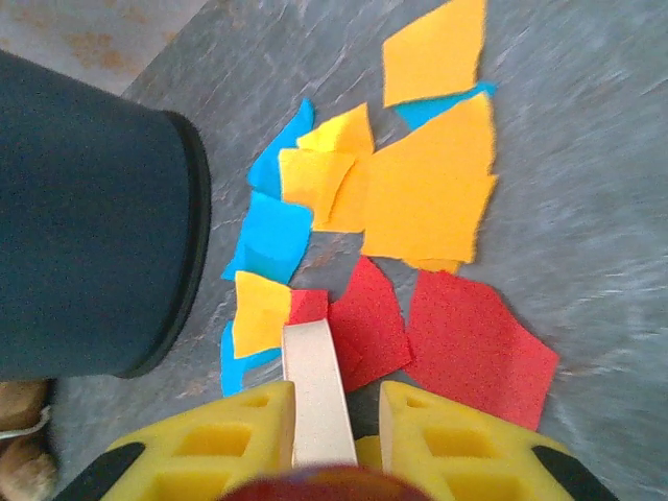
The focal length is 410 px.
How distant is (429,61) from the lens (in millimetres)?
188

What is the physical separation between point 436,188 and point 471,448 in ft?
0.398

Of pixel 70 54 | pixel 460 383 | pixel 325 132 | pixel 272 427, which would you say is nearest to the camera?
pixel 272 427

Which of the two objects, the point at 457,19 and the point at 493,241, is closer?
the point at 493,241

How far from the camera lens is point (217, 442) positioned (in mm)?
73

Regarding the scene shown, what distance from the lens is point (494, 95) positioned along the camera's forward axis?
167mm

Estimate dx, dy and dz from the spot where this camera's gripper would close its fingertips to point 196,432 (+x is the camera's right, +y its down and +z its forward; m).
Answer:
(-0.025, -0.003, -0.023)

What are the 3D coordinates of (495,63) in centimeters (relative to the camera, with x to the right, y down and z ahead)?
(6.5, -7.7, 16.9)

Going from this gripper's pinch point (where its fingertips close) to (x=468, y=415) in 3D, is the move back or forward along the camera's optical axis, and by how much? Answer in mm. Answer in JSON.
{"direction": "back", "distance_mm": 20}

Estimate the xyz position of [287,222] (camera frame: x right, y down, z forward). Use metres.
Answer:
(-0.029, -0.014, 0.233)

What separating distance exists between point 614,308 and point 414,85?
125 millimetres

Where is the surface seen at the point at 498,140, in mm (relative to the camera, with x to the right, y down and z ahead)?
(64, -43, 163)

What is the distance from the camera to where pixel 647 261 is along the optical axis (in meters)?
0.127

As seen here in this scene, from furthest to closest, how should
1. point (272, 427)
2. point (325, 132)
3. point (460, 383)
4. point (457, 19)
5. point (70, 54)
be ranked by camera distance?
point (70, 54) → point (325, 132) → point (457, 19) → point (460, 383) → point (272, 427)

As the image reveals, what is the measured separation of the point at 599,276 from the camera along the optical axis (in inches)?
5.29

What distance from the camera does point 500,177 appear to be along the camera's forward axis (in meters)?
0.161

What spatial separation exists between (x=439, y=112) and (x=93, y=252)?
0.204 m

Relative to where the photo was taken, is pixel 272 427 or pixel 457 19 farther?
pixel 457 19

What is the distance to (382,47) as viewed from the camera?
0.687 ft

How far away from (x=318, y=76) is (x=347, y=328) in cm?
14.5

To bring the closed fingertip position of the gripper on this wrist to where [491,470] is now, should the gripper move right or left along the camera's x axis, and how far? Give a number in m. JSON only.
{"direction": "right", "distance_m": 0.022}

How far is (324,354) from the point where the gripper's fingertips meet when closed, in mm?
76

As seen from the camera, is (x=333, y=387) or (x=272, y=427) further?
(x=333, y=387)

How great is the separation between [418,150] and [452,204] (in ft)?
0.103

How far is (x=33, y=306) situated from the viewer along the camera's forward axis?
0.221 m

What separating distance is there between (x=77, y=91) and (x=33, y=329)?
0.152 metres

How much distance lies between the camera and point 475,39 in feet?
0.575
